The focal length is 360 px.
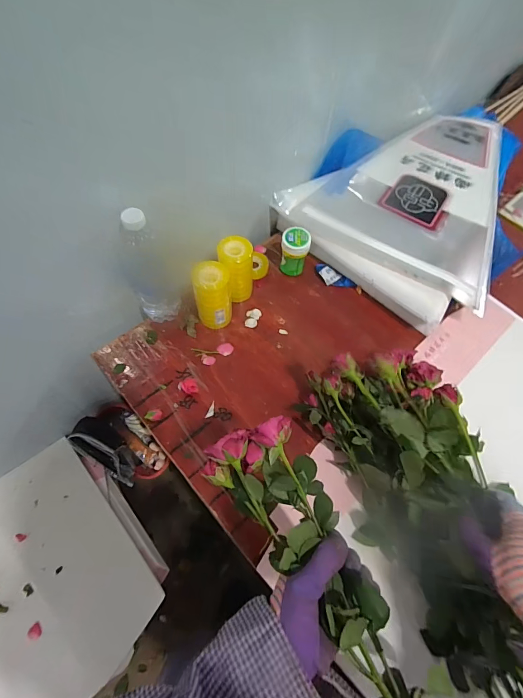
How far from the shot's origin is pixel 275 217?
78.1cm

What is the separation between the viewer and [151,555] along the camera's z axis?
729 millimetres

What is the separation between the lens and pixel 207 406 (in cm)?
60.0

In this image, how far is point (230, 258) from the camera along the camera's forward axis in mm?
615

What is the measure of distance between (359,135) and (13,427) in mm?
908

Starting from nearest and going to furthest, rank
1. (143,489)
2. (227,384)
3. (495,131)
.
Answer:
1. (227,384)
2. (495,131)
3. (143,489)

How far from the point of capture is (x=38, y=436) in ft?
2.513

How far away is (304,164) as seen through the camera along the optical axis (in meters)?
0.716

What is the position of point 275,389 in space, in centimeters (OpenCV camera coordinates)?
(2.4, 7.1, 62.3)

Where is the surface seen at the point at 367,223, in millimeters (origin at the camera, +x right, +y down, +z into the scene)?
(215, -255, 731)

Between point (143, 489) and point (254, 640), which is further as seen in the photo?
point (143, 489)

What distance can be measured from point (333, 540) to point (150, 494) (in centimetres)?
108.2

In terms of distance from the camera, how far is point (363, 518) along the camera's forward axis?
533mm

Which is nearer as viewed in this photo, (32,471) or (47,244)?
(47,244)

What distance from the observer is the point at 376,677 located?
1.071ft

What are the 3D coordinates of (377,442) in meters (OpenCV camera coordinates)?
(0.168, 0.137, 0.522)

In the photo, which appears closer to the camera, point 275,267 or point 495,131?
point 275,267

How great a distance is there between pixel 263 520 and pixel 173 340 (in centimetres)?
38.5

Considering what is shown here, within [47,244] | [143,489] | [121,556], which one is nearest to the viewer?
[47,244]

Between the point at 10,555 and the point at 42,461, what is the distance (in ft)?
0.599

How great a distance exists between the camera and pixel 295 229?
682 mm

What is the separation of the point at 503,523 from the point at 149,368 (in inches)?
21.06

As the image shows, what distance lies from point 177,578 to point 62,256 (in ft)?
3.566
